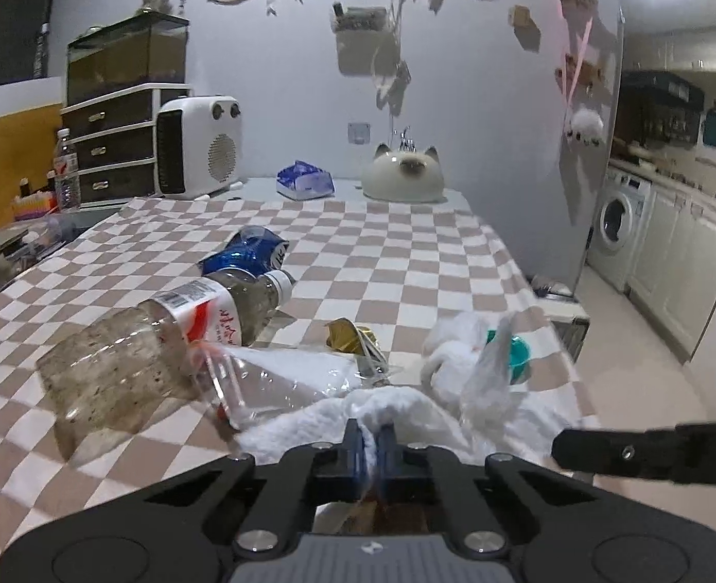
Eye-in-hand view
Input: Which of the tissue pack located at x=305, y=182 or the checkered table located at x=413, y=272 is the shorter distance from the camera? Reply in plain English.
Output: The checkered table, I think.
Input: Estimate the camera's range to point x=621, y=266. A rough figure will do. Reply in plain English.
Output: Close to 227 cm.
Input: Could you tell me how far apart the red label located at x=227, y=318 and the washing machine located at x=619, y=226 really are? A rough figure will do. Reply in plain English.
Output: About 285 cm, straight-line.
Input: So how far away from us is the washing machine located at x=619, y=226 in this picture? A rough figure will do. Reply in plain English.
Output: The depth is 228 cm.
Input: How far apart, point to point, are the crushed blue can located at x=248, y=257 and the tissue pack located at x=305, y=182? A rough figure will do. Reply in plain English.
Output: approx 44 cm
